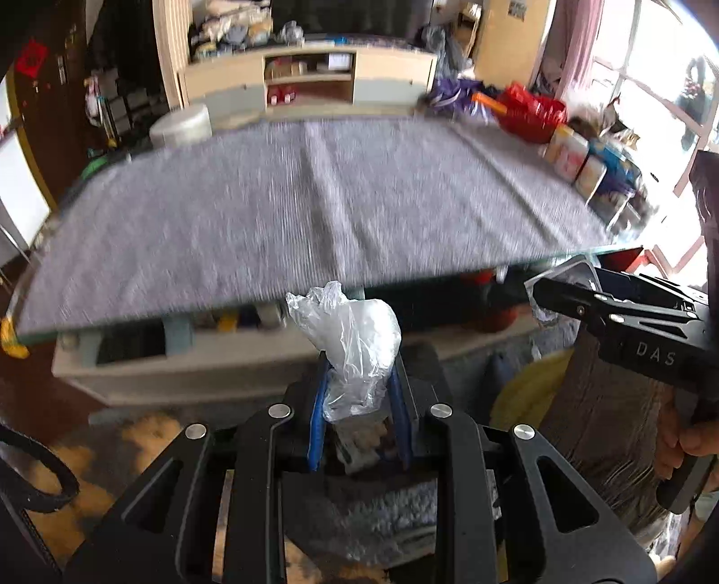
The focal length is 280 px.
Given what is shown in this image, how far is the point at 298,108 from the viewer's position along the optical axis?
4.426 ft

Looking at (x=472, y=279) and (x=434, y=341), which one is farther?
(x=434, y=341)

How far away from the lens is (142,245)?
254 millimetres

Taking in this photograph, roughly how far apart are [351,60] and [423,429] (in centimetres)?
172.9

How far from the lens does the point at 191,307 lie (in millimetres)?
216

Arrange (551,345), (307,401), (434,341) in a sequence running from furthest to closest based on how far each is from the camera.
(551,345), (434,341), (307,401)

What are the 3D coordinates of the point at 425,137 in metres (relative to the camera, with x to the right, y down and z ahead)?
(0.121, -0.284, 0.454)

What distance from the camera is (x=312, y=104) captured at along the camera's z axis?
53.76 inches

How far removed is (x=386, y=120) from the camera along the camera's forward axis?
488 mm

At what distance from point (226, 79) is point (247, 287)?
5.138ft

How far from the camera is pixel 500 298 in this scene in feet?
1.568

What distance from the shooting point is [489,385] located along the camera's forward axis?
1.848 feet

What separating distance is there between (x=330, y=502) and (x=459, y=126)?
2.722 feet

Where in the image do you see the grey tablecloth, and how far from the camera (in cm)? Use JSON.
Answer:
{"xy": [314, 202], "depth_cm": 30.8}

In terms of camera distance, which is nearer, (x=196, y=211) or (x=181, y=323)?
(x=196, y=211)

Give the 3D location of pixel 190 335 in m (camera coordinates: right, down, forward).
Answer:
(-0.254, 0.069, 0.353)

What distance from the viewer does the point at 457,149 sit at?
17.31 inches

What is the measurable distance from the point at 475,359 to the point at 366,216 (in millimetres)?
491
